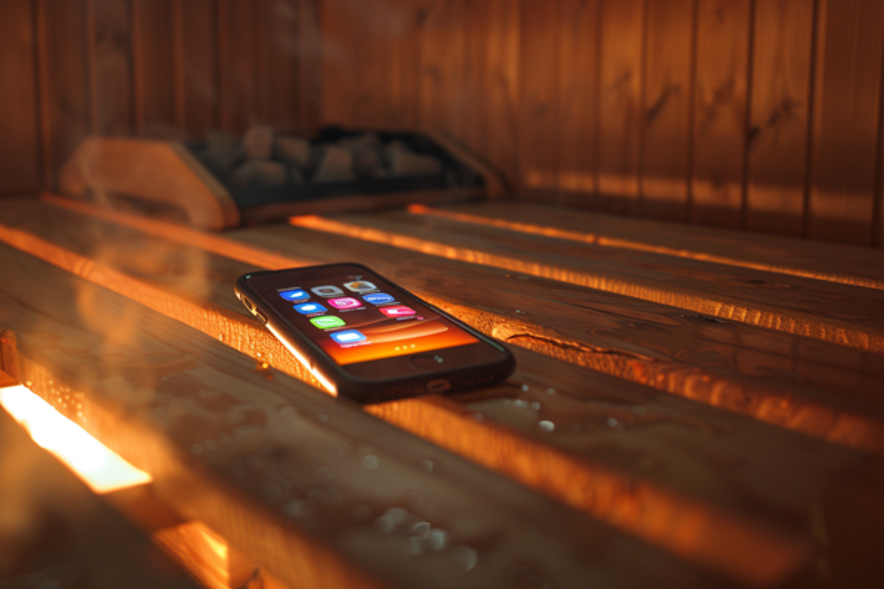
(1) depth of the sauna stone at pixel (410, 161)
(Unit: m) Just the number.
Solution: 1.137
(2) Please tell me how long the phone screen at pixel (361, 317) is. (Unit: m) Just the number.
Solution: 0.105
(3) What is the depth value of the phone screen at pixel (361, 317) (m)? Just the number.
Solution: 0.527
